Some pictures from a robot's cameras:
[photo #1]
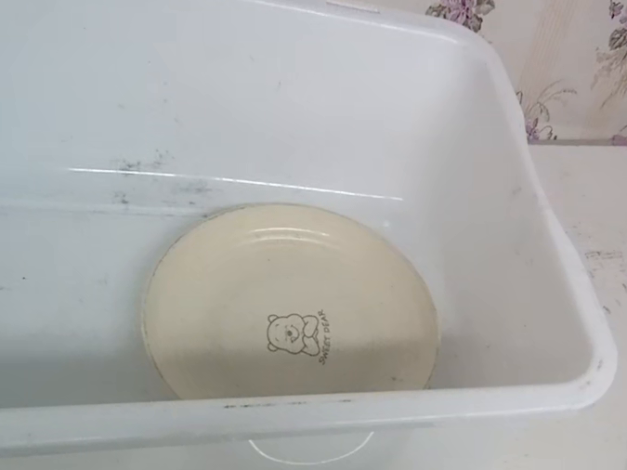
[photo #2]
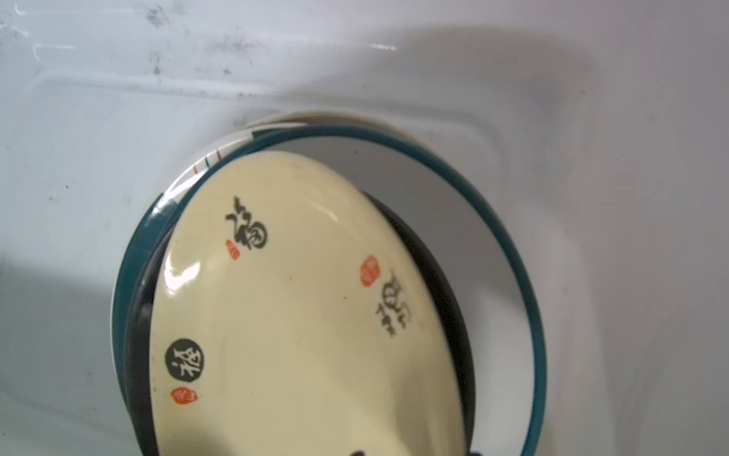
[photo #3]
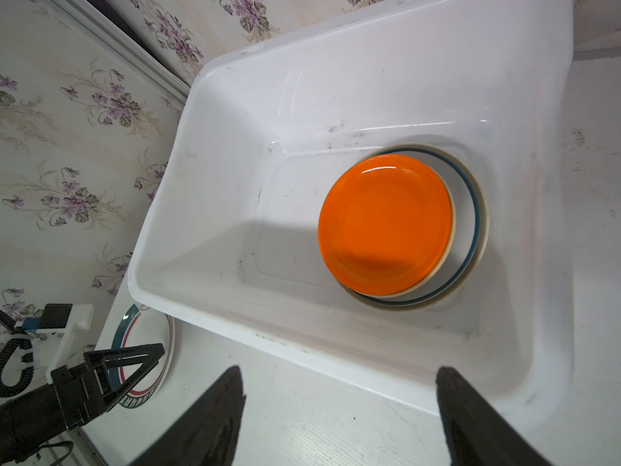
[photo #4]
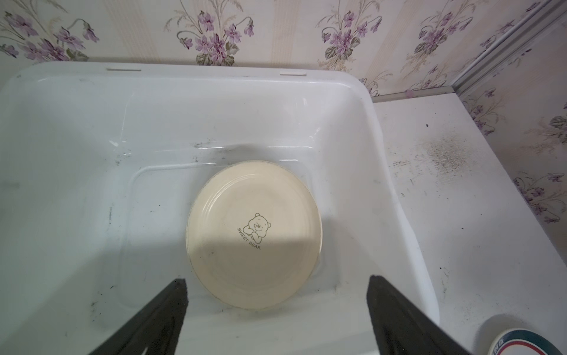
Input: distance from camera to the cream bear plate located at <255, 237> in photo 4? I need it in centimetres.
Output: 26.8 cm
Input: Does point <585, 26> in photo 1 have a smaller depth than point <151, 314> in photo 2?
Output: no
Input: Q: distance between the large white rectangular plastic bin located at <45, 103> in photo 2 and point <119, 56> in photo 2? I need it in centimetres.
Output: 6.4 cm
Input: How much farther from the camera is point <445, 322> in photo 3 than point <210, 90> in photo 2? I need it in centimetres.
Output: 5.9 cm
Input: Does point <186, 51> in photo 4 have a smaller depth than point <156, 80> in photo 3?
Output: yes
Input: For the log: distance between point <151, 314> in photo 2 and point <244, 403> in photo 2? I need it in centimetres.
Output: 6.2 cm
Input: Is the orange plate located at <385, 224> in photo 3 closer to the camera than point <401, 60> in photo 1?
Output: yes
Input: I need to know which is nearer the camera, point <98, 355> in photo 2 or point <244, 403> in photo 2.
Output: point <244, 403> in photo 2
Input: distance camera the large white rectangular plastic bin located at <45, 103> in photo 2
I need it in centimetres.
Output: 26.8 cm
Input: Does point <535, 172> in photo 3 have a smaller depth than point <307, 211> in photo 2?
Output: no
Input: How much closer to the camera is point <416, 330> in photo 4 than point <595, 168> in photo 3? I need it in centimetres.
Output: 17.9 cm
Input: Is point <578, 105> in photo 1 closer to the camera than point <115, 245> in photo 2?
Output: no
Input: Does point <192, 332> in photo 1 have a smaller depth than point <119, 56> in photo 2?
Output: no
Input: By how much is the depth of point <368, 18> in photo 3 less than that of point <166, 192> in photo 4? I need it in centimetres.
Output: 6.9 cm
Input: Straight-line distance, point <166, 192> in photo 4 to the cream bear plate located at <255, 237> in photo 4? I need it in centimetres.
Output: 17.6 cm
